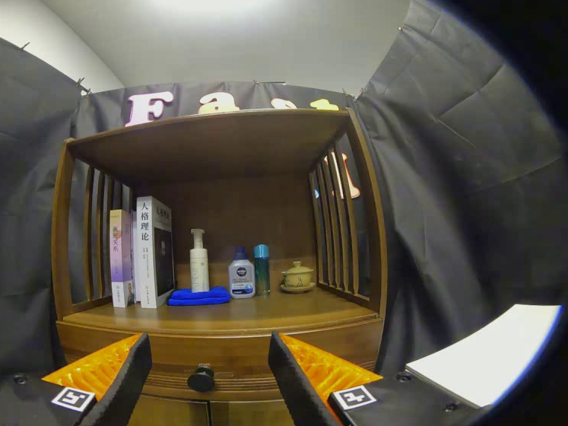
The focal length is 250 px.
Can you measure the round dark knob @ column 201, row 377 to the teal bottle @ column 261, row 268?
360 millimetres
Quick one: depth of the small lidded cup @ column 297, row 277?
597 millimetres
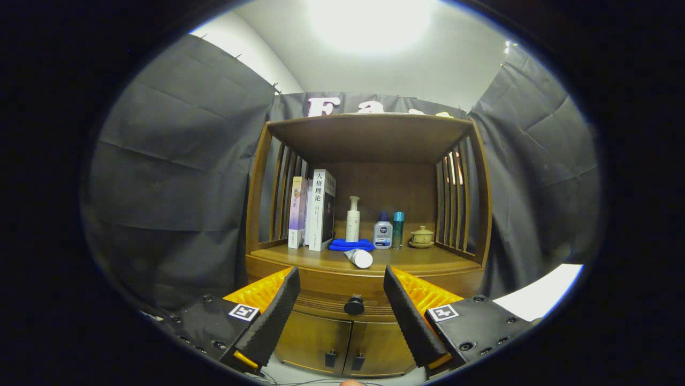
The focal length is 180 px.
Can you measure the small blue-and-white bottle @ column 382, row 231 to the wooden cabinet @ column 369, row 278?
268 millimetres
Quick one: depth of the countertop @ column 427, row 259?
397 millimetres
